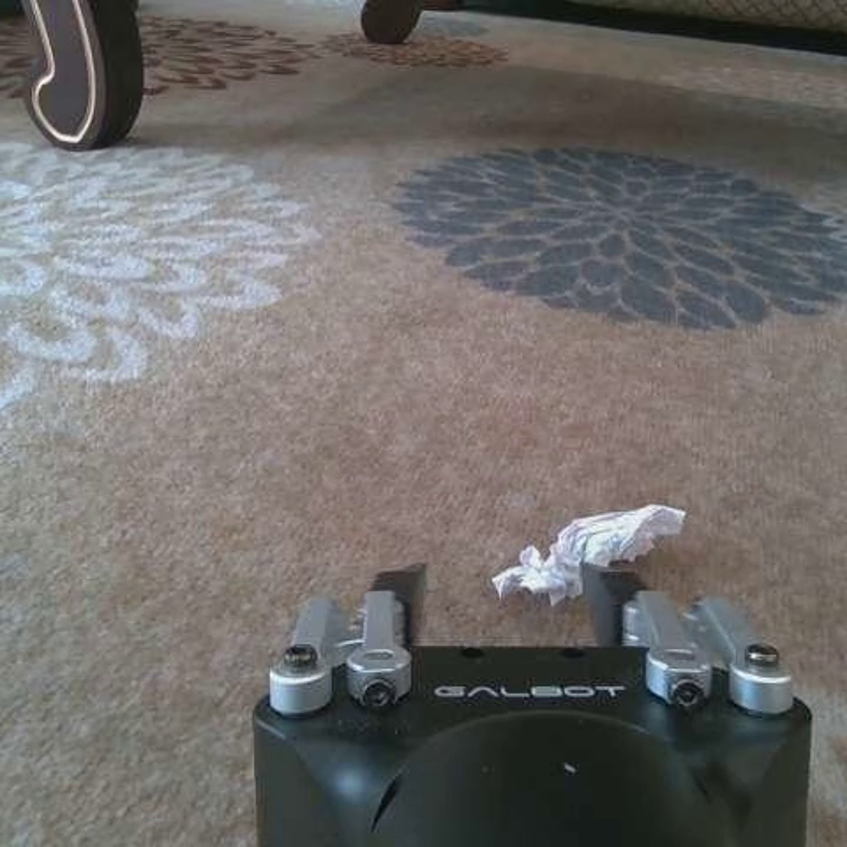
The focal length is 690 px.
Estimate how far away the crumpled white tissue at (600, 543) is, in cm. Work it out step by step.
Real size ≈ 6.4 cm
Edge pixels: (517, 592), (665, 506)
Size in the image = √((665 - 517)² + (592 - 506)²) = 171 px
Distance from the camera = focal length · real size / size in the image = 690 · 6.4 / 171 = 25.8 cm
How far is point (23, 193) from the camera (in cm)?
52.1
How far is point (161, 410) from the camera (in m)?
0.32
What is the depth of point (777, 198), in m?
0.62
